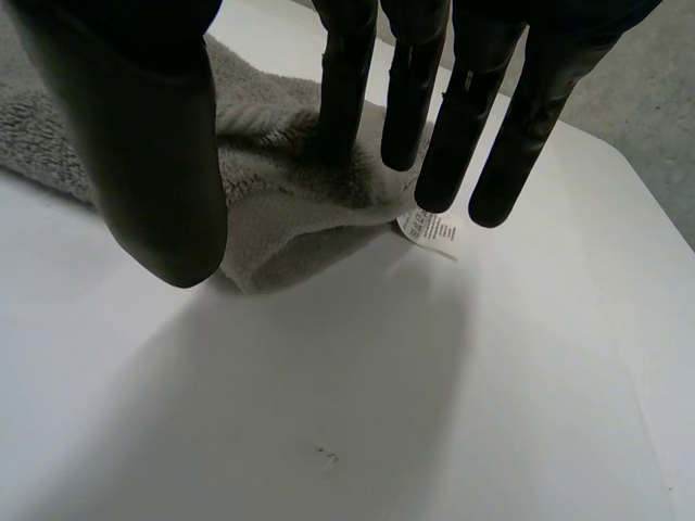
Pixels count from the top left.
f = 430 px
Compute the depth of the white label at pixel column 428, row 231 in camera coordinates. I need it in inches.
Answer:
9.1
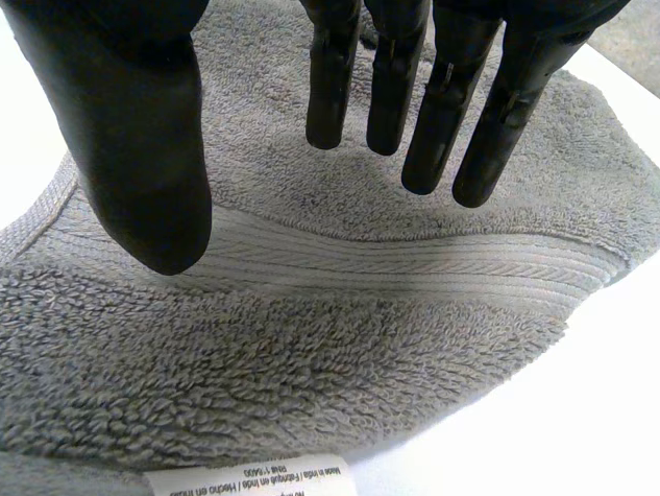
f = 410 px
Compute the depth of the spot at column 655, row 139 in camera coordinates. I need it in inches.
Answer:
17.6
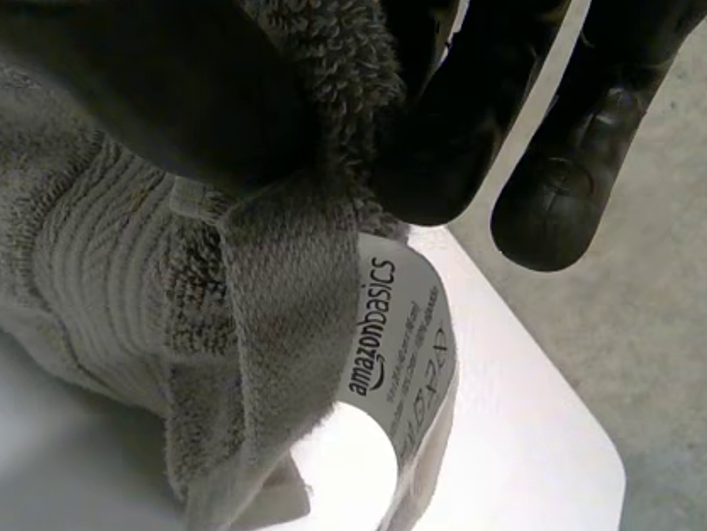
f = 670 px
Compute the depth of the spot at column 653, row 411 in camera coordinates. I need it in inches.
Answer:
29.3
